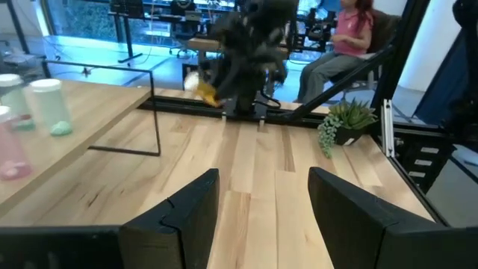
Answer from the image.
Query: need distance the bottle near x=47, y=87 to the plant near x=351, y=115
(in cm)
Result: 56.7 centimeters
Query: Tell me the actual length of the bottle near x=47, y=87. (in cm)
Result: 6.6 centimeters
